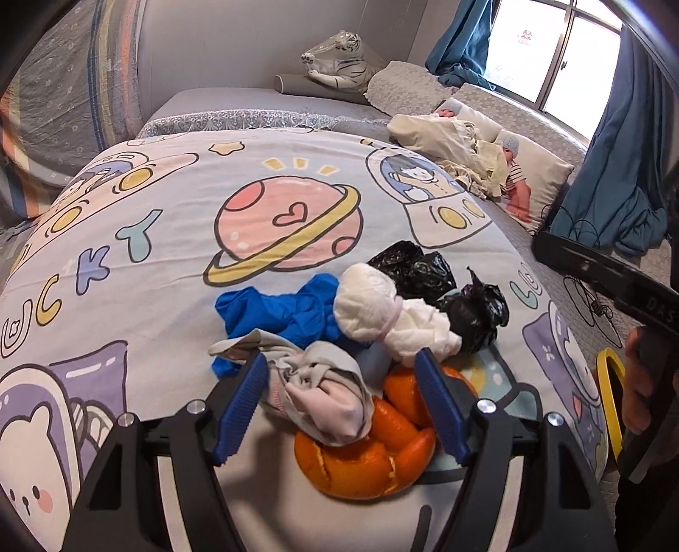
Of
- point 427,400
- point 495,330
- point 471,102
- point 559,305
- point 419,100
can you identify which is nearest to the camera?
point 427,400

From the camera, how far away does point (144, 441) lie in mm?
56

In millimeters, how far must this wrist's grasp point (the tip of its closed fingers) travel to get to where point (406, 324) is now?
39

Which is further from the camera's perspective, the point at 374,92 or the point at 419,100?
the point at 374,92

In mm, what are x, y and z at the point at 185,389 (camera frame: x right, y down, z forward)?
(-88, 58, 123)

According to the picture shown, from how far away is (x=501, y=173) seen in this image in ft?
2.73

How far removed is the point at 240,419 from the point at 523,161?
1.20 m

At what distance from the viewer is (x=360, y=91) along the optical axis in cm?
163.0

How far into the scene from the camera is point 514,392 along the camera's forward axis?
168mm

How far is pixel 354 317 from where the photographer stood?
13.6 cm

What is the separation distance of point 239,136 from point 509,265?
0.45 meters

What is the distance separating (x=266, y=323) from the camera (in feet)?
0.47

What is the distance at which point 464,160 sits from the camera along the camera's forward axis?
845mm

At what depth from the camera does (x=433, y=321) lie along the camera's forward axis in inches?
5.44

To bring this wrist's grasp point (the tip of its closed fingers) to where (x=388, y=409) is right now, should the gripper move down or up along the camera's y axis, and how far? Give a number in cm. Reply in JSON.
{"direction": "down", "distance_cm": 2.8}

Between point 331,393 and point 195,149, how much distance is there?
15.09 inches

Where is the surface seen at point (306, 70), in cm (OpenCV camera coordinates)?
(-26.5, -174.6, 153.0)

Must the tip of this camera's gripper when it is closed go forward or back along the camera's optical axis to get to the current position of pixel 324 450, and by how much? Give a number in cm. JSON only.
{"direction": "back", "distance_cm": 2.7}

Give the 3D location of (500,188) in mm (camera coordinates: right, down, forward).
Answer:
(641, -401, 843)

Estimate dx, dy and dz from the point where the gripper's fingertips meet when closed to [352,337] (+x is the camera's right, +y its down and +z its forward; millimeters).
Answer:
(7, -9, 6)

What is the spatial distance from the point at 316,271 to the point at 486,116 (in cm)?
145.6

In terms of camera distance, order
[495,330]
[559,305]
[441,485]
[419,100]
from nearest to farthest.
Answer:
1. [441,485]
2. [495,330]
3. [559,305]
4. [419,100]

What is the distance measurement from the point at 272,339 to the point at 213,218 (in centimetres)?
15.9

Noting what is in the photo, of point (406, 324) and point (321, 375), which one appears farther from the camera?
point (406, 324)

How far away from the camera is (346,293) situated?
13.9cm

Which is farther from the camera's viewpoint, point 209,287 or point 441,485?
point 209,287

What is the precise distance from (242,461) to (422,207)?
0.33 metres
